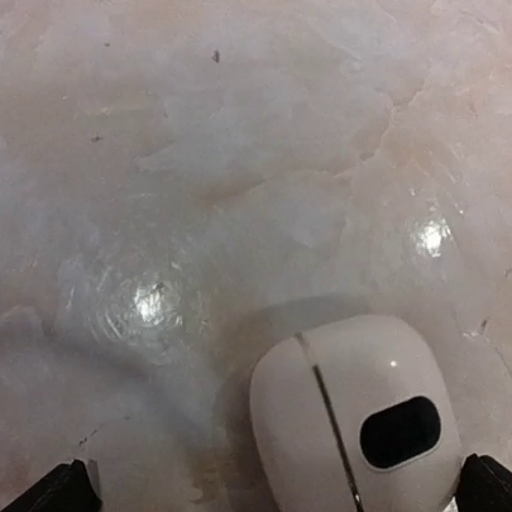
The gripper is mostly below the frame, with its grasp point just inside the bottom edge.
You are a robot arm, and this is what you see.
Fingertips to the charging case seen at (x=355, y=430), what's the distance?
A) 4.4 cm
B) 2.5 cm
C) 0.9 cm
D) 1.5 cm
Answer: B)
